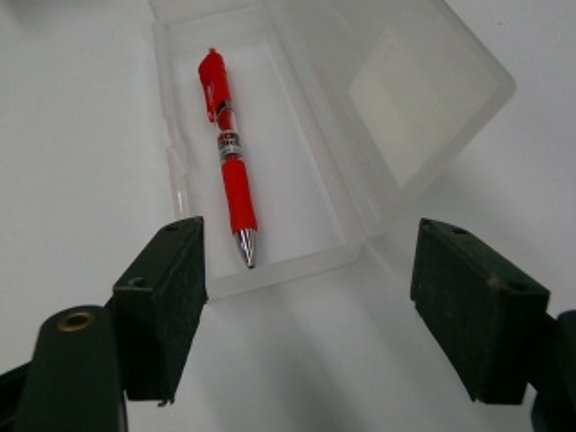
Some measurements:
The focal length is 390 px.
**Tell me the distance between the camera and the spot at (492, 20). [centimeters] No need to be exact.**
25 centimeters

**Could you estimate how far the spot at (220, 337) is from the camera? [centimeters] No need to be exact.**
15 centimeters

**So how far away from us is the spot at (531, 267) in this picture? [centimeters] No need to be exact.**
16 centimeters

**What depth would a depth sensor at the camera report for the spot at (135, 71)? [centimeters] No need to be exact.**
25 centimeters

**Give the depth of the spot at (461, 344) relative to the camera. [centimeters] No need to be exact.**
8 centimeters

**Checking: how far is the spot at (74, 225) from my camera right now? [centimeters] No need to be exact.**
19 centimeters

**Estimate the camera's range to the spot at (191, 27). [centimeters] No need to be exact.**
27 centimeters

**how far is the spot at (220, 337) from the spot at (531, 267) in real life
[centimeters] No need to be exact.**
13 centimeters

